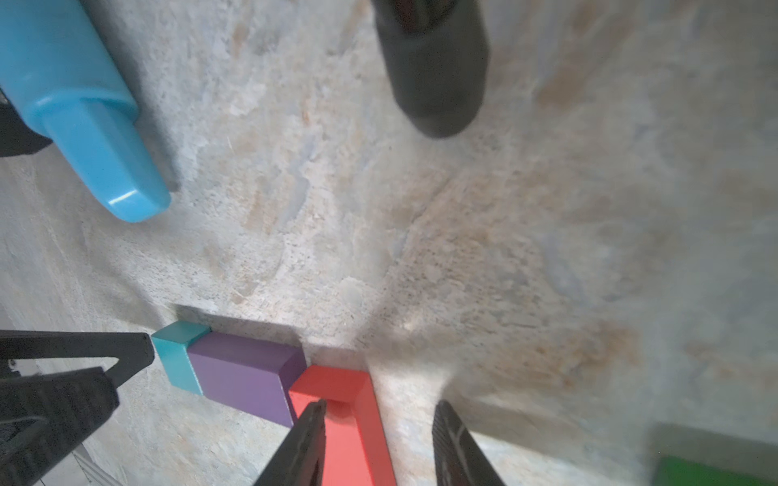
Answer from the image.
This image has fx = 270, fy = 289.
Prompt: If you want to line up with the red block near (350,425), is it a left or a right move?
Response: left

